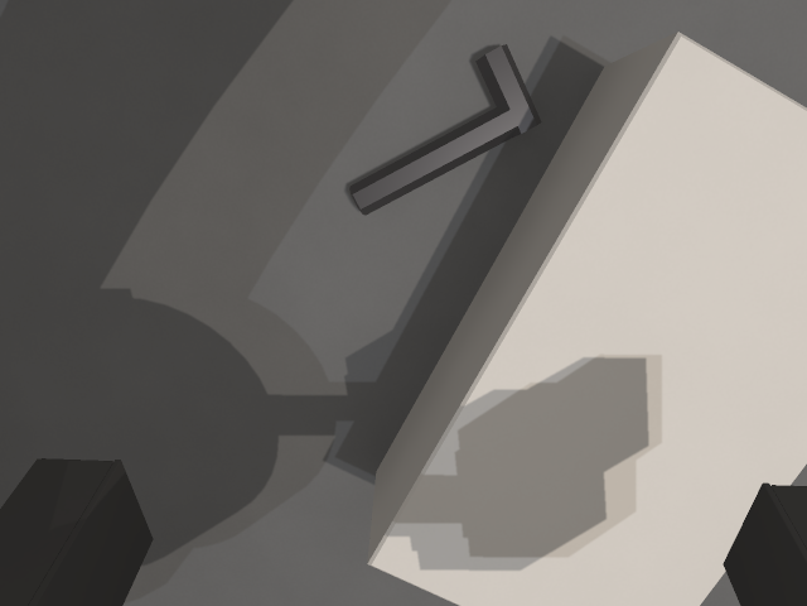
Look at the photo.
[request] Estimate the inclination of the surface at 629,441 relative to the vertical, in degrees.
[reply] roughly 90°
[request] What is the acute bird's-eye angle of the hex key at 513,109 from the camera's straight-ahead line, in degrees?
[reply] roughly 61°
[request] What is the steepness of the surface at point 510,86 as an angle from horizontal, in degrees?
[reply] roughly 1°
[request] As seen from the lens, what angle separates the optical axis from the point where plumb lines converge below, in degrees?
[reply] roughly 14°
